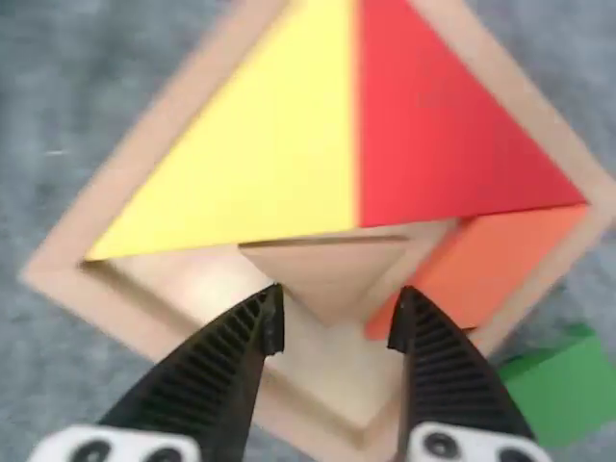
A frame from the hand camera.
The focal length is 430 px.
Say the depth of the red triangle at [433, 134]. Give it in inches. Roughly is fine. 5in from the camera.
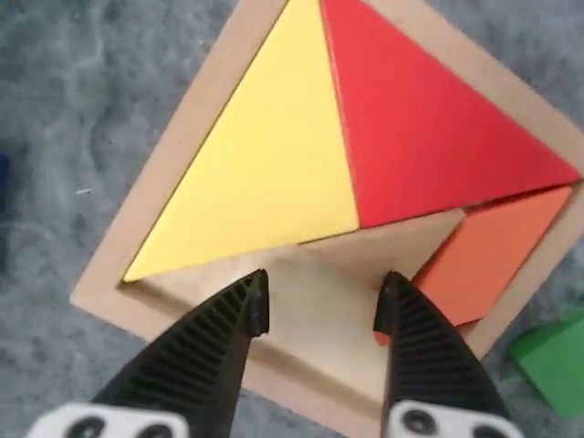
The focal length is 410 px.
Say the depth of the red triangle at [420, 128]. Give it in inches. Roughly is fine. 5in from the camera.
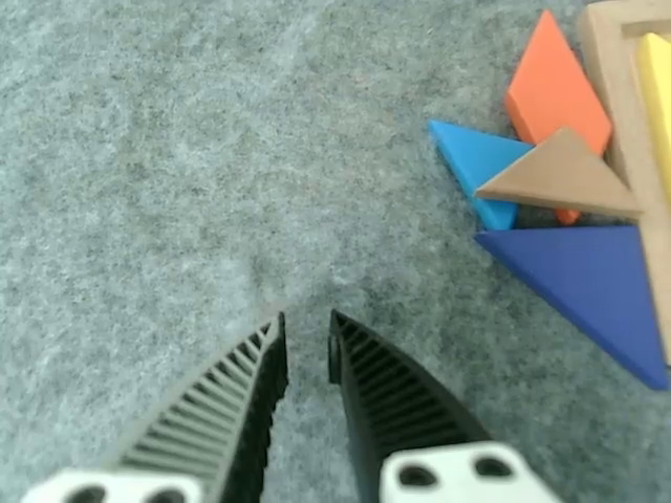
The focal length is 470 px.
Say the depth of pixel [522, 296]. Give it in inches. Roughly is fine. 6in from the camera.
